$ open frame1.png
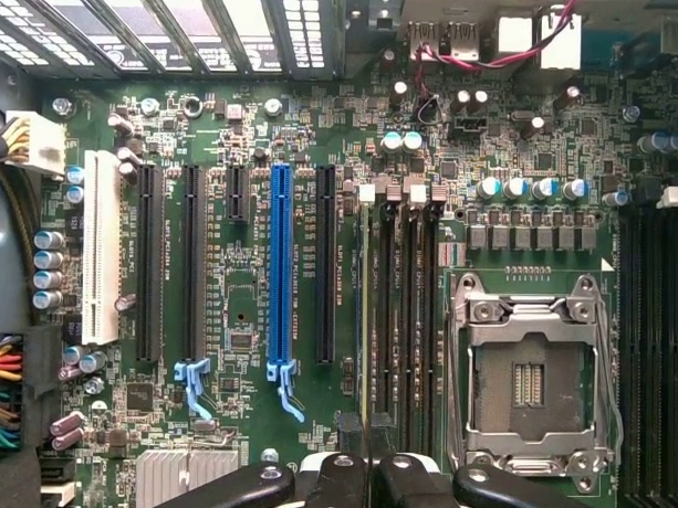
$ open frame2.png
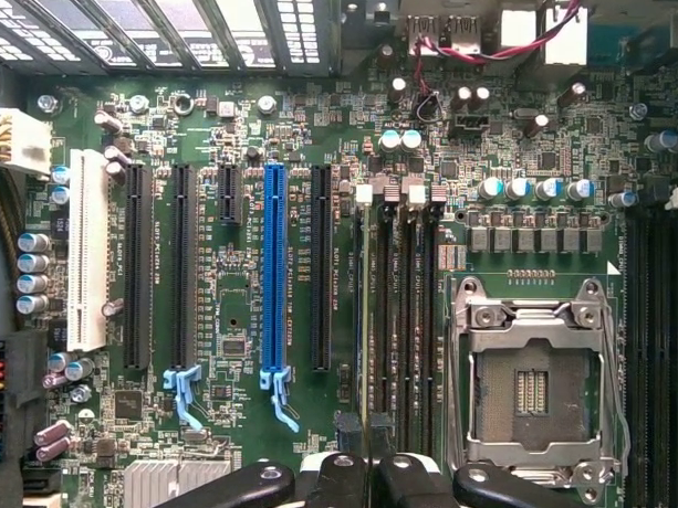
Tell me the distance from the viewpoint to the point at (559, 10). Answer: 17.2 cm
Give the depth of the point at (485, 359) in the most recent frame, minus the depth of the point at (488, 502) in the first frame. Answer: 11.5 cm
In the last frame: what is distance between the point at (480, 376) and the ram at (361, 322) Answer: 6.0 cm
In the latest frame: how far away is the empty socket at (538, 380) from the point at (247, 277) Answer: 14.1 cm
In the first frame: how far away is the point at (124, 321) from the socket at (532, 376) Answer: 19.6 cm
